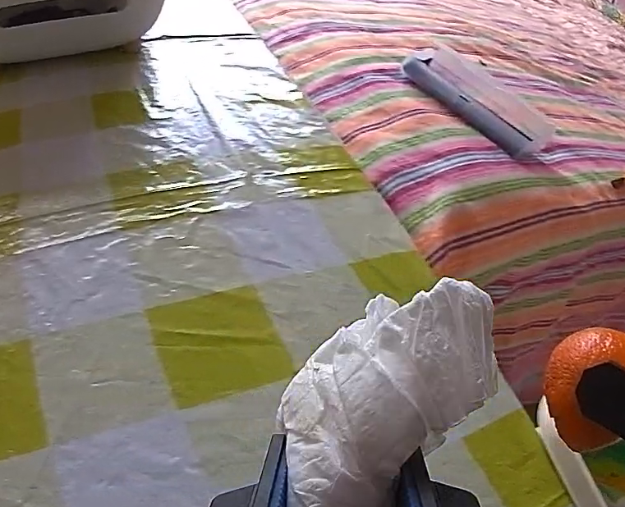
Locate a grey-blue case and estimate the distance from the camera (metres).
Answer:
[476, 100], 0.442 metres

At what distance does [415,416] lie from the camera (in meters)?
0.100

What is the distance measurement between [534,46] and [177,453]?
2.820 ft

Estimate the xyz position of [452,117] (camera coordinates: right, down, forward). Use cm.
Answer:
(12.5, -12.8, 44.2)

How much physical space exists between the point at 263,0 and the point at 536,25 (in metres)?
0.651

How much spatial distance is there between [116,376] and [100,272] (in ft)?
0.204

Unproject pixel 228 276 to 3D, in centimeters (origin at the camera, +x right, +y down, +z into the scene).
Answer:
(-4.3, 1.1, 25.7)

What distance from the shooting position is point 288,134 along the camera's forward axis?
1.208ft

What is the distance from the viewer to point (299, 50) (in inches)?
20.21

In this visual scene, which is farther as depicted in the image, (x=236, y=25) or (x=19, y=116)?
(x=236, y=25)

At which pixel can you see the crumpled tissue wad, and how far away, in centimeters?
(383,433), 9.9 centimeters

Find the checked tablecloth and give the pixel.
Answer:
(74, 302)

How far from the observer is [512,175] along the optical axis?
0.393 m

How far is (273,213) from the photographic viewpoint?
0.980 ft

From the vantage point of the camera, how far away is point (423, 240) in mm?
344

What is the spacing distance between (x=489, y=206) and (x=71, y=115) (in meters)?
0.319

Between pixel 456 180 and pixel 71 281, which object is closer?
pixel 71 281

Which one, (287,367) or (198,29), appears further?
(198,29)

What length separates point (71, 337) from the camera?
0.211 m

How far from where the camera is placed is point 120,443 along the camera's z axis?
0.181m
